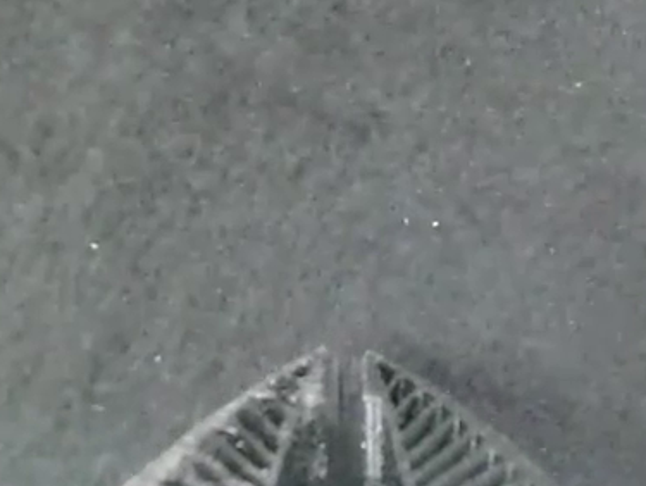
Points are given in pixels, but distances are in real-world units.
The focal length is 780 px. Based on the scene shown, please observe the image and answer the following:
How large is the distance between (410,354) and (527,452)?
29 millimetres

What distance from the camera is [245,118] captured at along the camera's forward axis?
140 millimetres

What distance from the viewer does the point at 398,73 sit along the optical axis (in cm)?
14.5

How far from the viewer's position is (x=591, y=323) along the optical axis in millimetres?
144

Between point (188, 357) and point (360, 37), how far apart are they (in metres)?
0.065

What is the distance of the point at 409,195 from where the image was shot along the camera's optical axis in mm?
143

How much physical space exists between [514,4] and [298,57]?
43 millimetres

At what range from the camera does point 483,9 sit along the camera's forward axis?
0.149m

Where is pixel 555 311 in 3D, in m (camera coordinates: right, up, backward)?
(0.044, -0.013, -0.143)

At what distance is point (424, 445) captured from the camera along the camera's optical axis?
113 millimetres

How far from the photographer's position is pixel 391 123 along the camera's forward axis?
0.144m

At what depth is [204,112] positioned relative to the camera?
14.0 cm

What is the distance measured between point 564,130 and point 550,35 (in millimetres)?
19

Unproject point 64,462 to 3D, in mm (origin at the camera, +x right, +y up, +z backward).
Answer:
(-41, -35, -130)

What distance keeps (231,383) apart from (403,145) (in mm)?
52

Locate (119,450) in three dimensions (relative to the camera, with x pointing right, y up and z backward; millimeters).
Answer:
(-33, -34, -131)

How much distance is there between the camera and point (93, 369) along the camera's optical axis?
0.433ft

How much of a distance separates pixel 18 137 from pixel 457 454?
3.44 inches
